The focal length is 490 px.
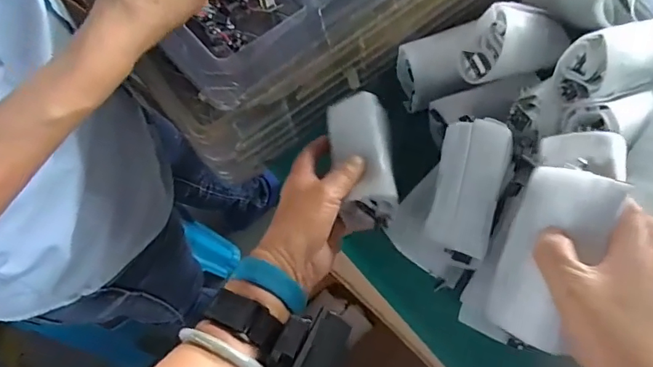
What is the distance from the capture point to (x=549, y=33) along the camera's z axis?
0.459 meters

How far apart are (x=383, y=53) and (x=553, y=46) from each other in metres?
0.169

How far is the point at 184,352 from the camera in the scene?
0.320m

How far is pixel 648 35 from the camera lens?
0.406 metres

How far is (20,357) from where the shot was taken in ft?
4.378

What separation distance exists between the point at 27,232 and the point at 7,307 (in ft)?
0.380

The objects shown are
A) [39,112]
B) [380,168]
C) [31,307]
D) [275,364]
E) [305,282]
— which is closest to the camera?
[39,112]

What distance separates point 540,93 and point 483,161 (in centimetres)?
9.1

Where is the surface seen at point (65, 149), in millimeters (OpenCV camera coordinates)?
(-204, -28, 402)

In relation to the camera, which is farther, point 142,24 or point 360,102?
point 360,102

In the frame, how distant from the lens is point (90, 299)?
0.513 meters

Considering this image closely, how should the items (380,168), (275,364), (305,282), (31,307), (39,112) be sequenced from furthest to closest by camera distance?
1. (31,307)
2. (380,168)
3. (305,282)
4. (275,364)
5. (39,112)

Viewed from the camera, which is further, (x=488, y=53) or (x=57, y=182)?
(x=488, y=53)

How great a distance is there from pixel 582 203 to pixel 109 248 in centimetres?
41.0

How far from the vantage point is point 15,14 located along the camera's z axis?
36.8cm

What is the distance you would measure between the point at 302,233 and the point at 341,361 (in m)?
0.668

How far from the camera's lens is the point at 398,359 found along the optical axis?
3.135 ft

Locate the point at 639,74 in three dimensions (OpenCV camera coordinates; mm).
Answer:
(276, -96, 404)

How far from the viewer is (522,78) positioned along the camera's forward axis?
1.554 feet

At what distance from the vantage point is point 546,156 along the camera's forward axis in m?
0.374

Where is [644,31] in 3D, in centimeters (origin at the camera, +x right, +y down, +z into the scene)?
(28.1, -13.5, 40.6)

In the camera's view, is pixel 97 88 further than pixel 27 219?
No

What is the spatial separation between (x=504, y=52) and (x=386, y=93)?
143 millimetres
